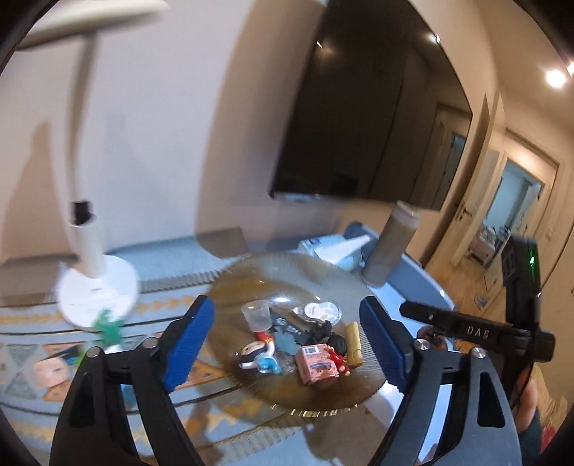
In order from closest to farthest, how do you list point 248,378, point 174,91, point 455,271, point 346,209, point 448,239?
point 248,378 → point 174,91 → point 346,209 → point 448,239 → point 455,271

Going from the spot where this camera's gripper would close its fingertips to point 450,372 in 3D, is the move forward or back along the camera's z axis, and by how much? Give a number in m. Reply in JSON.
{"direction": "back", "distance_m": 0.081}

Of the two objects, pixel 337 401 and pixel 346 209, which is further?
pixel 346 209

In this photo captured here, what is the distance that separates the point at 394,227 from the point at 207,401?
1.478ft

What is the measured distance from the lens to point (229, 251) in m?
0.445

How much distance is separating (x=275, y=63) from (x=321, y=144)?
17.7 centimetres

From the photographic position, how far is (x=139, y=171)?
0.292 meters

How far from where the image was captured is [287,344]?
287mm

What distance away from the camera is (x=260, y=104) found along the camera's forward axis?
1.104 ft

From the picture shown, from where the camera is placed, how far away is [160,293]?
31.1cm

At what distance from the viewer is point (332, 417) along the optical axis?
21.4cm

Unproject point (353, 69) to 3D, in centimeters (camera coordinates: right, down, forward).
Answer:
(11.6, -28.5, 27.4)

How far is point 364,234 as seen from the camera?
0.568m

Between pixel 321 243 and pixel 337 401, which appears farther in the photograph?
pixel 321 243

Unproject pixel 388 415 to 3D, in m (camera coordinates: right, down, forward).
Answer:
(0.153, 0.258, 0.217)

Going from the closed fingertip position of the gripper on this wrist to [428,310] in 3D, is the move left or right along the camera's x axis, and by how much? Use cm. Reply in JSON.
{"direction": "right", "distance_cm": 14.0}

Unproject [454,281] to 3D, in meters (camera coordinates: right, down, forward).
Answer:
(2.272, 0.568, 2.258)

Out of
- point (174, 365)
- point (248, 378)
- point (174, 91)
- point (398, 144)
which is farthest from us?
point (398, 144)

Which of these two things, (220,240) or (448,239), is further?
(448,239)

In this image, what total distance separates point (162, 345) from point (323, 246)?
41.7 cm

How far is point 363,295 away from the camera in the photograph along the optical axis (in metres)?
0.350

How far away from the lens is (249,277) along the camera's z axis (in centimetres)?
32.0

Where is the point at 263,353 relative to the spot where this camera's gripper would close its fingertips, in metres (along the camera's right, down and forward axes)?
(-0.026, 0.104, 0.111)

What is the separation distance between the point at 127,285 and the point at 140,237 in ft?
0.369

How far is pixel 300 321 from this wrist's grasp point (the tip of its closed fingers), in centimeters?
22.3

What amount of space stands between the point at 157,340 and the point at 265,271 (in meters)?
0.268

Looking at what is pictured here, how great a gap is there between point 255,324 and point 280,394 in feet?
0.346
